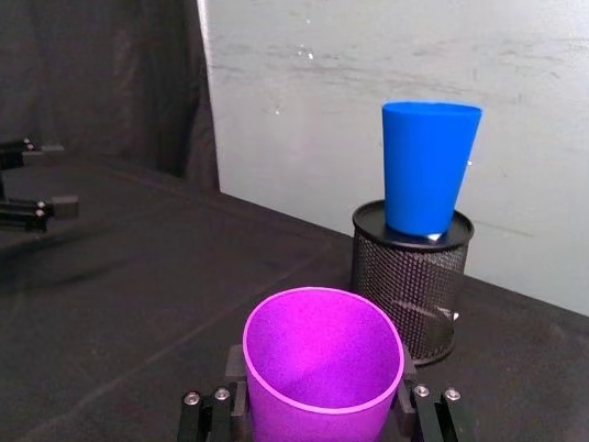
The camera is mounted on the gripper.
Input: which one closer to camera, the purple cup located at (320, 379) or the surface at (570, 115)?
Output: the purple cup located at (320, 379)
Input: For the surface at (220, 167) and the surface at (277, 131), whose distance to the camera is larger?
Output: the surface at (220, 167)
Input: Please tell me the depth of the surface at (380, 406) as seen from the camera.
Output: 0.127 m
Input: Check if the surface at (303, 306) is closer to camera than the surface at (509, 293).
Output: yes
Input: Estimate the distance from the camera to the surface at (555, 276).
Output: 0.637 m
